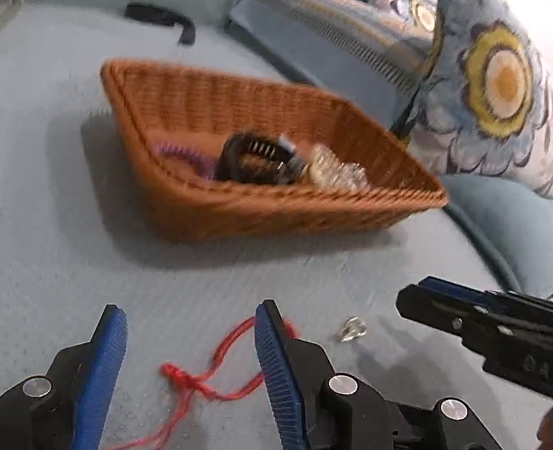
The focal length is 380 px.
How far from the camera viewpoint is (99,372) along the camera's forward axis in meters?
0.086

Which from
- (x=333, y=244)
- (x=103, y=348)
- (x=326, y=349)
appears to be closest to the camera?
(x=103, y=348)

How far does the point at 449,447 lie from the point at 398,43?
71.4 centimetres

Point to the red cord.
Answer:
(229, 360)

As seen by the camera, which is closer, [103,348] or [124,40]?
[103,348]

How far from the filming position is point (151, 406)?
0.153m

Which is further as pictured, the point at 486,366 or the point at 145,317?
the point at 145,317

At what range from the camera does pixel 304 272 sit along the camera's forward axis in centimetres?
26.9

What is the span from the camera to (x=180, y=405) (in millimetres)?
159

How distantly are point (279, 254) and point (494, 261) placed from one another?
368 mm

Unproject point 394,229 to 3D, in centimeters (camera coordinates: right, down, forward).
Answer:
(12.4, 0.5, 38.8)

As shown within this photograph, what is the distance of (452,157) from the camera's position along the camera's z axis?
555 millimetres

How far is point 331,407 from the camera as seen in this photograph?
0.074 meters

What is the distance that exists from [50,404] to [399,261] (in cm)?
31.8

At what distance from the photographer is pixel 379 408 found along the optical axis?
0.240ft

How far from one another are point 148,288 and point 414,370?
183 mm

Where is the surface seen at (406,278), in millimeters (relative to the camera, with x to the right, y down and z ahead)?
(116, 46, 321)

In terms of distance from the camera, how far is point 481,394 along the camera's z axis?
0.814 ft
